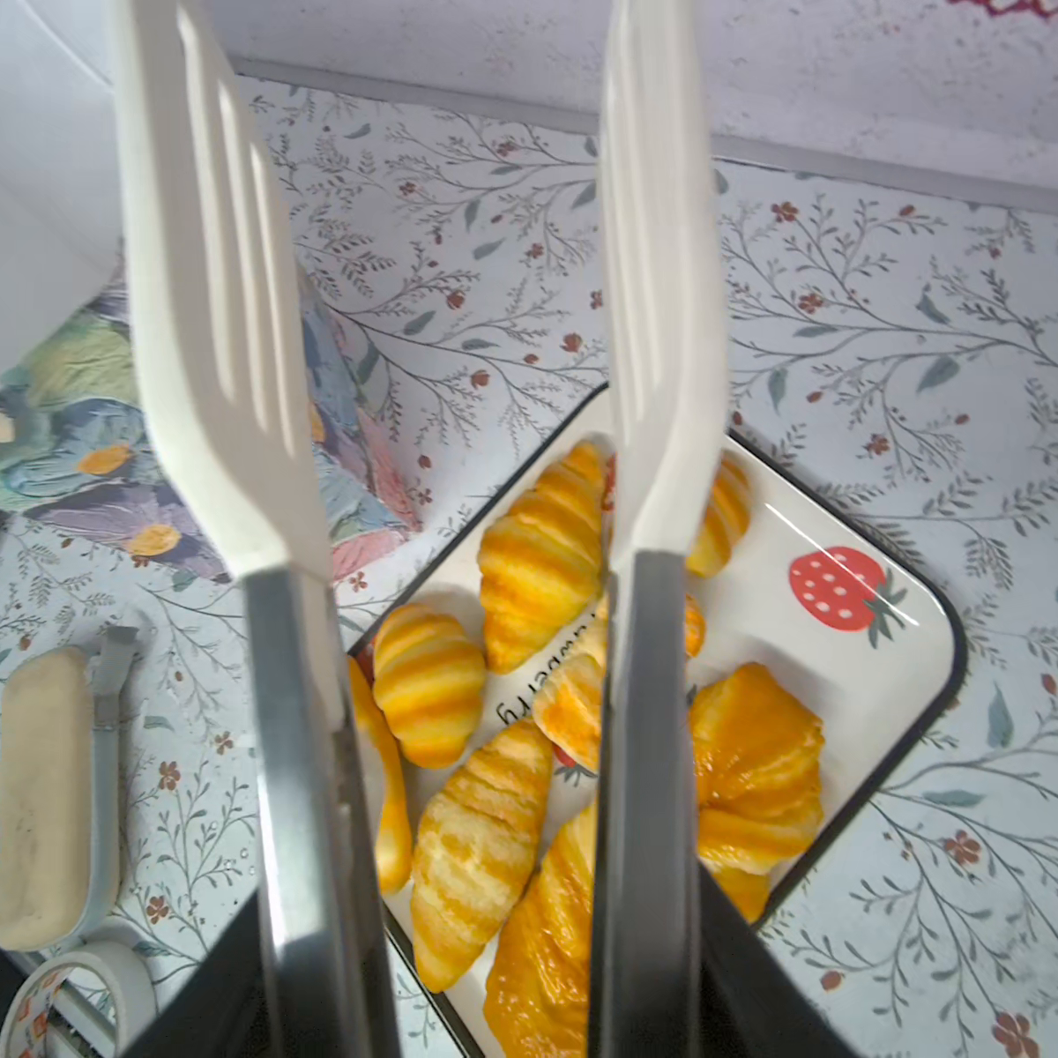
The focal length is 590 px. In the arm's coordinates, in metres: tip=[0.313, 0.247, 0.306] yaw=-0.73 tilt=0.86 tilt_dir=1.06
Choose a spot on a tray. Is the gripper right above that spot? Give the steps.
Tray: pixel (877, 677)
Spot straight below the gripper: (606, 779)
Error right in the image ≈ 0.157 m
Error up in the image ≈ 0.049 m
Image right, in the arm's axes = (cos(yaw), sin(yaw)) = (cos(-0.73), sin(-0.73)) = (0.745, -0.667)
Image up, in the arm's axes = (-sin(yaw), cos(yaw)) = (0.667, 0.745)
Move = error right · image right + error up · image up = 0.157 · (0.745, -0.667) + 0.049 · (0.667, 0.745) = (0.150, -0.068) m
New position = tip + move = (0.313, 0.247) + (0.150, -0.068) = (0.463, 0.179) m
Distance to move = √(0.150² + (-0.068)²) = 0.165 m
Lined up (within 0.02 m)? 0.165 ≥ 0.02, so no
